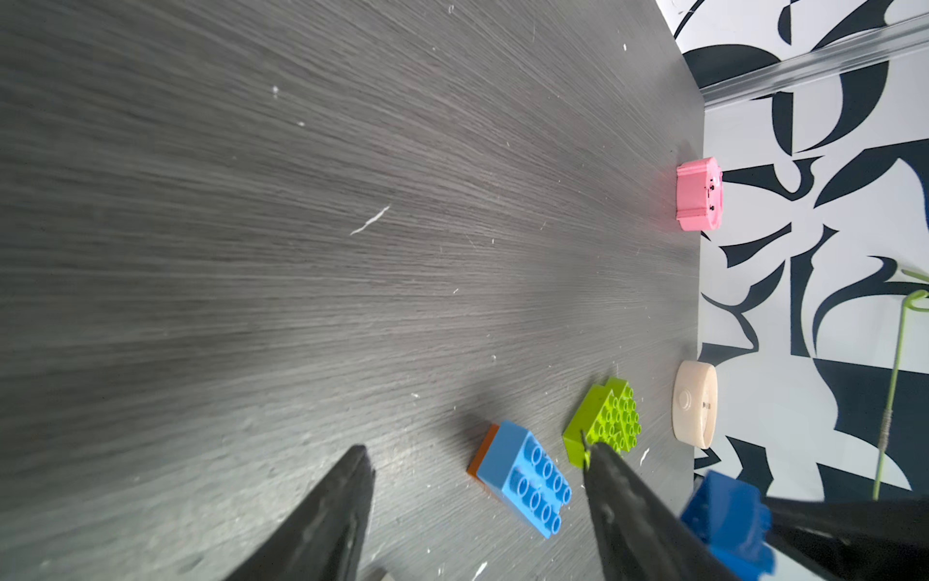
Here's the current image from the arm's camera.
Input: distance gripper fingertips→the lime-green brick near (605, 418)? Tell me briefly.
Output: Something like 0.226 meters.
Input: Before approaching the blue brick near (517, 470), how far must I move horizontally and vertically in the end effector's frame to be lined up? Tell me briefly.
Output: Move 0.023 meters to the right and 0.067 meters down.
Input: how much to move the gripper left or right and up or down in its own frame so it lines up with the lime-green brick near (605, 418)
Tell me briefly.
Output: Go 0.114 meters to the right and 0.139 meters down.
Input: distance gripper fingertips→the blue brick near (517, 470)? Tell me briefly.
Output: Something like 0.084 meters.
